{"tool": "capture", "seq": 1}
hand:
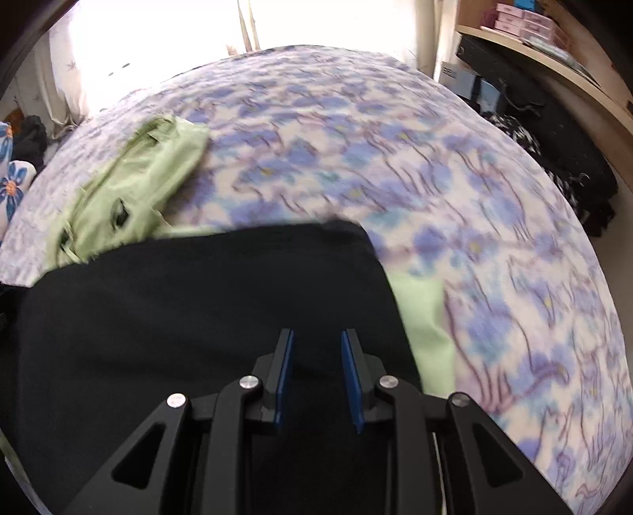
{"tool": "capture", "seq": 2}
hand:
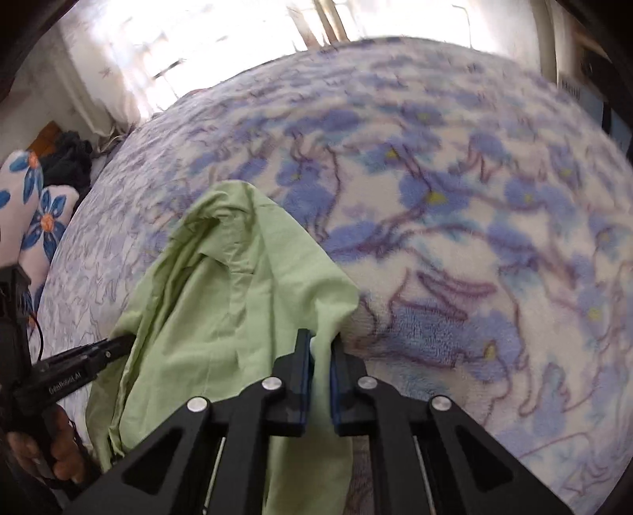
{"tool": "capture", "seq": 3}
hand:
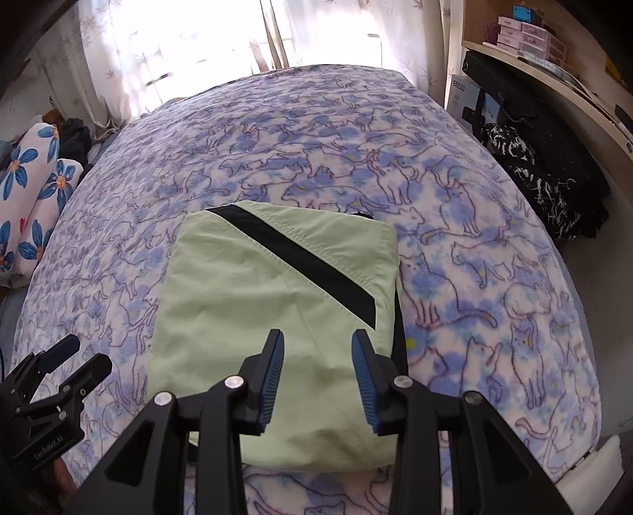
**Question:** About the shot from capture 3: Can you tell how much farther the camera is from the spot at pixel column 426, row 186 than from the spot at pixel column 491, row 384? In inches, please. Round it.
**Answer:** roughly 7 inches

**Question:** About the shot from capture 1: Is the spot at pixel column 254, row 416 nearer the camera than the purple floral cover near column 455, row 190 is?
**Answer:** yes

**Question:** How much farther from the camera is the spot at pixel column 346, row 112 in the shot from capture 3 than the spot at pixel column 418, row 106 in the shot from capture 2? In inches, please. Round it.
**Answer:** 12 inches

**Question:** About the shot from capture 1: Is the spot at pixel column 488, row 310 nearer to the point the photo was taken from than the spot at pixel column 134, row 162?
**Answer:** yes

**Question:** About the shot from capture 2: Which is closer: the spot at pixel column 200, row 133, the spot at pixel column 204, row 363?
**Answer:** the spot at pixel column 204, row 363

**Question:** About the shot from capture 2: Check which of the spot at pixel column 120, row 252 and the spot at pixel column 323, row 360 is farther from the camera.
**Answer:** the spot at pixel column 120, row 252

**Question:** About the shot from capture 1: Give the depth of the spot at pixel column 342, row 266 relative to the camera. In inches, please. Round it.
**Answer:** roughly 6 inches

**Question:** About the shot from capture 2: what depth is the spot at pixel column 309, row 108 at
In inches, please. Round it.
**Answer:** roughly 10 inches

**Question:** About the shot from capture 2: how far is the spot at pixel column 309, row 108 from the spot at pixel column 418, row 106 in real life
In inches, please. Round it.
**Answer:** roughly 5 inches

